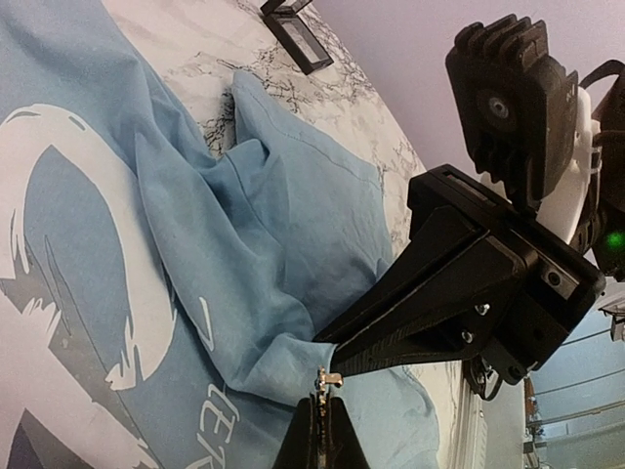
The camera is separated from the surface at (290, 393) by 11.4 centimetres.
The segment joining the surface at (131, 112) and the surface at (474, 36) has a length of 12.1 centimetres.
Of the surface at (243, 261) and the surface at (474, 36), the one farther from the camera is the surface at (243, 261).
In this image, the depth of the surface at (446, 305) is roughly 10.9 centimetres.
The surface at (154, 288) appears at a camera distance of 10.8 centimetres.
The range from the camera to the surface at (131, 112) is 10.8 centimetres.
